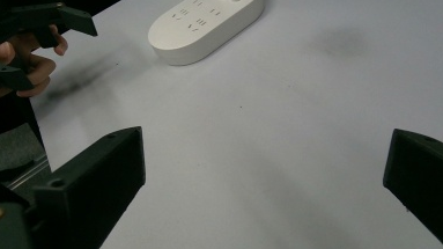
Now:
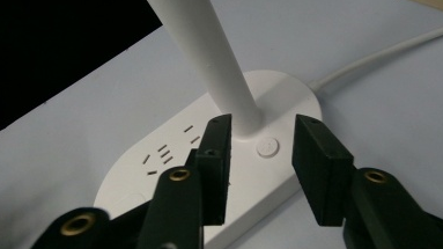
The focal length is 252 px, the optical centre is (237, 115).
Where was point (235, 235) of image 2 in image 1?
[223, 37]
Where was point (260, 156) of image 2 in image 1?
[233, 1]
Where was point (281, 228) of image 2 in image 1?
[245, 36]
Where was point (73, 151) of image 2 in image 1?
[116, 38]
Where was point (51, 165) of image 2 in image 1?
[102, 47]
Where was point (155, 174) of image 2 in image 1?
[181, 19]
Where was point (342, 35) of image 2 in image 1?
out of view
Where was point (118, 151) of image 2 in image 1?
[148, 31]
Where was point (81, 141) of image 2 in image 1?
[120, 34]
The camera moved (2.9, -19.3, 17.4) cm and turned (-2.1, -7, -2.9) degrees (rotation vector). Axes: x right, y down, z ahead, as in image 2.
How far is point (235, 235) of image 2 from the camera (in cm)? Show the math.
Same point in image 1: (223, 37)
Lens distortion: small
Without the rotation = (223, 37) rotated by (2.1, 7, 2.9) degrees = (258, 27)
Parallax in y = 27 - 235 = -208 px
Pixels from centre = 27 - 115 = -88 px
Depth = (focal length · move down - pixels from centre · move ahead) / parallax = (252 · (-19.3) - (-88) · 17.4) / (-208) = (-4863.6 - (-1531.2)) / (-208) = -3332.4 / (-208) = 16.0 cm
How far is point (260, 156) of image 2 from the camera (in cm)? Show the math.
Same point in image 1: (233, 1)
Lens distortion: small
Without the rotation = (233, 1) rotated by (2.1, 7, 2.9) degrees = (270, -10)
Parallax in y = -10 - 156 = -166 px
Pixels from centre = -10 - 115 = -125 px
Depth = (focal length · move down - pixels from centre · move ahead) / parallax = (252 · (-19.3) - (-125) · 17.4) / (-166) = (-4863.6 - (-2175)) / (-166) = -2688.6 / (-166) = 16.2 cm
